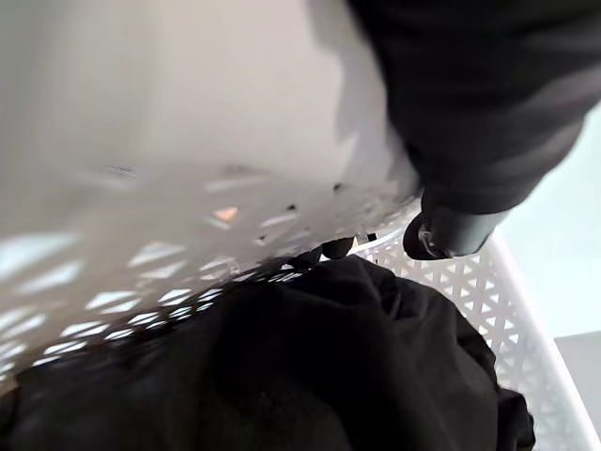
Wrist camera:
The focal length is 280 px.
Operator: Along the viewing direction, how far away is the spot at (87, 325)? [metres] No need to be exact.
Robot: 0.07 m
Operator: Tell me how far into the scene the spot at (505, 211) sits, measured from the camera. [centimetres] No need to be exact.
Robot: 5 cm
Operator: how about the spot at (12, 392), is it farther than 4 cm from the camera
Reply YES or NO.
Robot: YES
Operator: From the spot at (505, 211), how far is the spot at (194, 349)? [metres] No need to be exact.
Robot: 0.10 m
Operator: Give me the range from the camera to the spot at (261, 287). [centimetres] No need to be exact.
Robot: 12 cm
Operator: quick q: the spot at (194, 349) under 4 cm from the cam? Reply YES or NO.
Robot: NO
